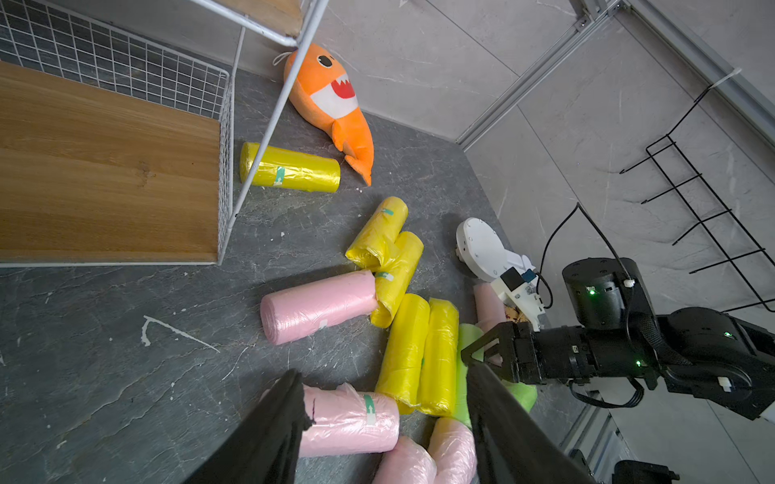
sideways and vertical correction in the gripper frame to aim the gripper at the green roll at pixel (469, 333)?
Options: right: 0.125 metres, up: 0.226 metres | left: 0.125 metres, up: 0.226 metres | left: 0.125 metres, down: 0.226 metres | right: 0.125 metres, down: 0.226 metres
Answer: right: 0.125 metres, down: 0.226 metres
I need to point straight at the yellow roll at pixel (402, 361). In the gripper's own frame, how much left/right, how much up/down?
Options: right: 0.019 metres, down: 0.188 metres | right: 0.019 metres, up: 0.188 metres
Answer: right: 0.019 metres, down: 0.188 metres
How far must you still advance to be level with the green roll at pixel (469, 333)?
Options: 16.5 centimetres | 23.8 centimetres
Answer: 23.8 centimetres
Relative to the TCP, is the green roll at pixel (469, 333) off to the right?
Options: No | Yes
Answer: Yes
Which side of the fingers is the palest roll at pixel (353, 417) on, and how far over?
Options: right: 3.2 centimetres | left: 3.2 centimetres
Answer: left: 3.2 centimetres
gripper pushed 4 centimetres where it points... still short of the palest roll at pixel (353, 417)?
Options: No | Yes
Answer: Yes
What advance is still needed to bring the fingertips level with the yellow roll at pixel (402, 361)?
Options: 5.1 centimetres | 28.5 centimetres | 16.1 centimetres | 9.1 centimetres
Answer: 16.1 centimetres
